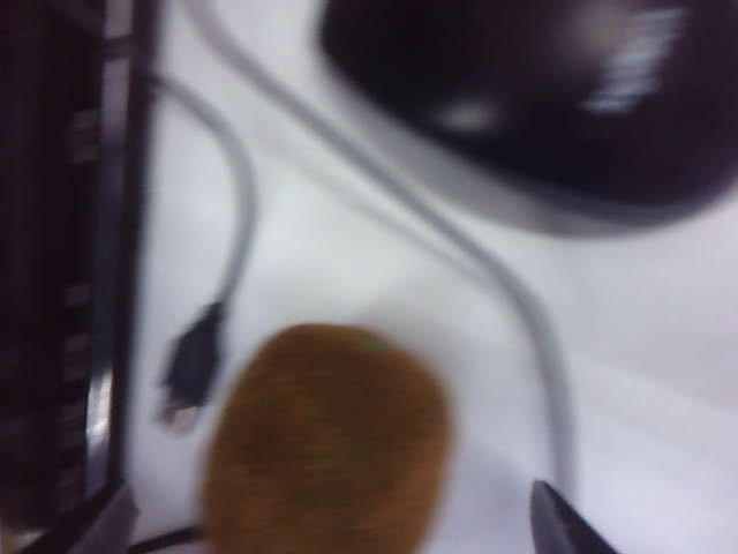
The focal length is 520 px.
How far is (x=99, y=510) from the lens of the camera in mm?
83

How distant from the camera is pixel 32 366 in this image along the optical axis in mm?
158

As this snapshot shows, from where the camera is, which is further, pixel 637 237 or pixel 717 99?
pixel 637 237

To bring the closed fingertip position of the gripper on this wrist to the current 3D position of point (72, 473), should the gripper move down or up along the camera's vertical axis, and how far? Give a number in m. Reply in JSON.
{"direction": "down", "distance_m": 0.024}

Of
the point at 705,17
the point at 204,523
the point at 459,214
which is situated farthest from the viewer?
the point at 459,214

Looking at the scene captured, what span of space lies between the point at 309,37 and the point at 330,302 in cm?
7.6

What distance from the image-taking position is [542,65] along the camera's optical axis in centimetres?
9.7

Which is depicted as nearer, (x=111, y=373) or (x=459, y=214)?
(x=459, y=214)

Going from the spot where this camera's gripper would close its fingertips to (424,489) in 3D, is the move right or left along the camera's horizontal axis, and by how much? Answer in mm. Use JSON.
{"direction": "right", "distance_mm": 19}

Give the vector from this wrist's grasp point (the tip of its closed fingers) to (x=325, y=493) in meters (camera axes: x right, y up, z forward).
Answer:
(-0.001, -0.005, 0.009)

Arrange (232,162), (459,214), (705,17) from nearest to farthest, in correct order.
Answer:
1. (705,17)
2. (459,214)
3. (232,162)

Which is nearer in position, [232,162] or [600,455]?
[600,455]

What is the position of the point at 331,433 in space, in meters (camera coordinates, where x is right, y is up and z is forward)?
(-0.010, -0.031, 0.106)

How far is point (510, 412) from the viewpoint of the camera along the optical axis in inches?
5.32

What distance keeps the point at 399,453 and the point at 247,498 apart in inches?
1.27

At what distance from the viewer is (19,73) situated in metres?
0.15

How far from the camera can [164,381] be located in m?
0.17

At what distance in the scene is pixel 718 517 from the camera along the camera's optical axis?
0.392 feet

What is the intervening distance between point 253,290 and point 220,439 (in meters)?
0.06

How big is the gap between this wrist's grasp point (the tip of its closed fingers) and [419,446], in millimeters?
23

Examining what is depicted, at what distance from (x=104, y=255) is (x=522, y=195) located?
127 millimetres

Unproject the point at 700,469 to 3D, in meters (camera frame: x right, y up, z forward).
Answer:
(0.074, -0.044, 0.120)

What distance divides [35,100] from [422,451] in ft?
0.47

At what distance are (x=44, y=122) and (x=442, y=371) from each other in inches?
5.23

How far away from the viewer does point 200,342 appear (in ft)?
0.55

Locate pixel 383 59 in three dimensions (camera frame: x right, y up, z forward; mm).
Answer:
(1, 47, 114)

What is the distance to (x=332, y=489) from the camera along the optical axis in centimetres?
10.4
